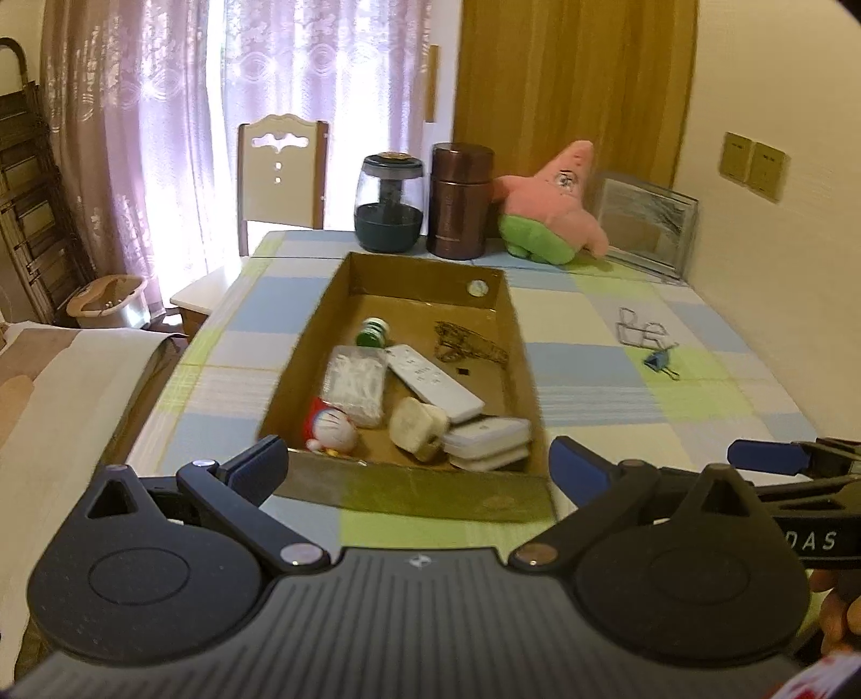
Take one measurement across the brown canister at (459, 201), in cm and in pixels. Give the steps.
True size ~ 10.3 cm
Edges: (429, 199), (489, 203)
Size in pixels = sqrt((489 - 429)**2 + (203 - 199)**2) = 60 px
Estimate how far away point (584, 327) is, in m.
0.538
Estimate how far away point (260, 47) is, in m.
1.138
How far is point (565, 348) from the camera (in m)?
0.495
